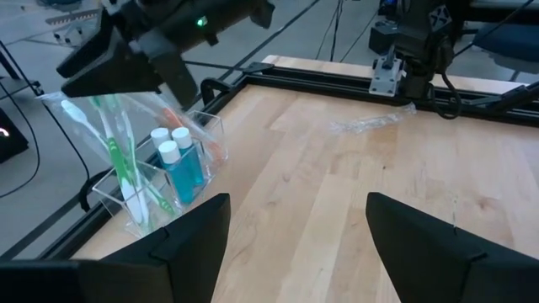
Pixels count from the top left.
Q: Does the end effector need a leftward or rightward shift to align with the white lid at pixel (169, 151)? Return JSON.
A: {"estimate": "left"}
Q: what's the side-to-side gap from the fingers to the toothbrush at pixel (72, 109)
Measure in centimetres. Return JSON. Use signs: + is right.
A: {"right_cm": -24.2}
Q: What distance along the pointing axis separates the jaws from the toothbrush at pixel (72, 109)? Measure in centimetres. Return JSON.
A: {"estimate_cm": 21.4}
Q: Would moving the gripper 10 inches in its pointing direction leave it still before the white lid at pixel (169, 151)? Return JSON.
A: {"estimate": false}
